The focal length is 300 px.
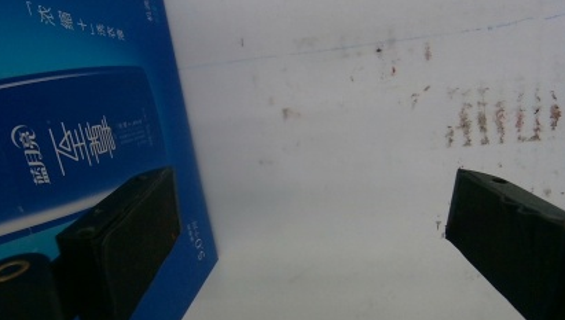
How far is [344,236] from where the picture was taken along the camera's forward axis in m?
0.242

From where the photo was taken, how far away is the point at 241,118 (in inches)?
8.92

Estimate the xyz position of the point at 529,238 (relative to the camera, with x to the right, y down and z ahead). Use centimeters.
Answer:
(5.6, 1.8, 6.7)

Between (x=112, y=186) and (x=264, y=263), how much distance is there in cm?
15.4

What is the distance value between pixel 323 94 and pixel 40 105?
161mm

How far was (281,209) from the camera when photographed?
0.242m

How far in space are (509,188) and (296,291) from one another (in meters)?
0.218

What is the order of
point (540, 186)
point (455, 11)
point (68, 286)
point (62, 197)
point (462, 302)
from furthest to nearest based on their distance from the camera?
point (462, 302) > point (540, 186) > point (455, 11) > point (62, 197) > point (68, 286)

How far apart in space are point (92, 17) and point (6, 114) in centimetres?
6.8

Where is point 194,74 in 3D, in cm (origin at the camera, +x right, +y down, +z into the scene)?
(-6.6, -6.4, 22.2)

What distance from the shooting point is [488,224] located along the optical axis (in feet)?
0.259

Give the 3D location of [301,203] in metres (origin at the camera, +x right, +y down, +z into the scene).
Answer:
(0.015, 0.035, 0.239)

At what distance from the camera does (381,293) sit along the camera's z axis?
0.251m

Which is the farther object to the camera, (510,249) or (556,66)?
(556,66)

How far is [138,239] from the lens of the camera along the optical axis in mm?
73

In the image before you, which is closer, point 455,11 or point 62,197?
point 62,197

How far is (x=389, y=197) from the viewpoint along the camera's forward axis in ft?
0.749

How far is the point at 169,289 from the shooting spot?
18.0 cm

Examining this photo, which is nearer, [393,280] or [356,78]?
[356,78]

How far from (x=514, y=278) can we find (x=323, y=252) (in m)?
0.184

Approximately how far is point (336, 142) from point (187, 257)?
0.134 meters

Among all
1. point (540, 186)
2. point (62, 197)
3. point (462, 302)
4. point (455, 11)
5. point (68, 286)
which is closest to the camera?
point (68, 286)

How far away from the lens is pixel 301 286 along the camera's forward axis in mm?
259
